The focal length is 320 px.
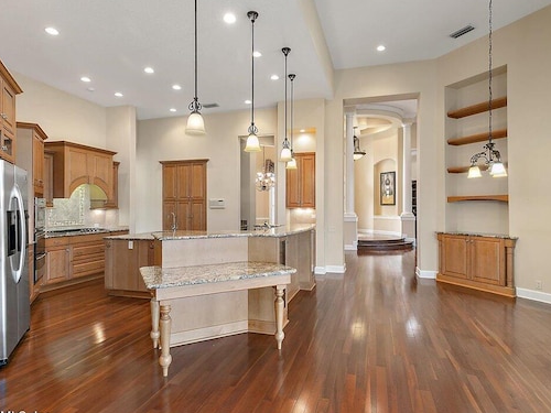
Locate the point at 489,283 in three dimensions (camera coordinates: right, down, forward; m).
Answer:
(3.37, 1.21, 4.95)

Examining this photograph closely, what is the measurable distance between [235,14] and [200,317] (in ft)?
11.2

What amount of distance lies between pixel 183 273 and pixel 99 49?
3760mm

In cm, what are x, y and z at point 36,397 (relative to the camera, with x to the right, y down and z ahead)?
(-171, 137, 234)

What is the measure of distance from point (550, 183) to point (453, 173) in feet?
5.09

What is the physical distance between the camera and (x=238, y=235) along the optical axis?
3.52m

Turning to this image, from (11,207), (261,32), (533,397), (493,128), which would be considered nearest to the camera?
(533,397)

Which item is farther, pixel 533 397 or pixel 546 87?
pixel 546 87

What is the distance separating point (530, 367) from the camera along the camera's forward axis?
2644mm

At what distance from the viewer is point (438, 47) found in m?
5.52

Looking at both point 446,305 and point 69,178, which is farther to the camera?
point 69,178

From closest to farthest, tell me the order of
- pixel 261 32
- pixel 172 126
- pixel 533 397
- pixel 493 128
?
pixel 533 397, pixel 261 32, pixel 493 128, pixel 172 126

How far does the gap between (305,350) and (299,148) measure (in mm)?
5379

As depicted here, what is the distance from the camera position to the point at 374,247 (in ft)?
32.8

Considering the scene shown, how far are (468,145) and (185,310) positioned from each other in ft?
18.1

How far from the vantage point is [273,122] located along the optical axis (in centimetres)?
732

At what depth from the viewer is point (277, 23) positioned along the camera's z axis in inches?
150

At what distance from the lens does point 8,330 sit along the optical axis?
9.34 feet

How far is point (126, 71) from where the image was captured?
538cm

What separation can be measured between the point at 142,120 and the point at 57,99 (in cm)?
221

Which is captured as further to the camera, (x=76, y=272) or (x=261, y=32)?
(x=76, y=272)

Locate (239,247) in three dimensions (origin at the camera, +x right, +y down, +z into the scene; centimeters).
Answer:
(-40, 46, 359)

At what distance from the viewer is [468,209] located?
5.69 meters
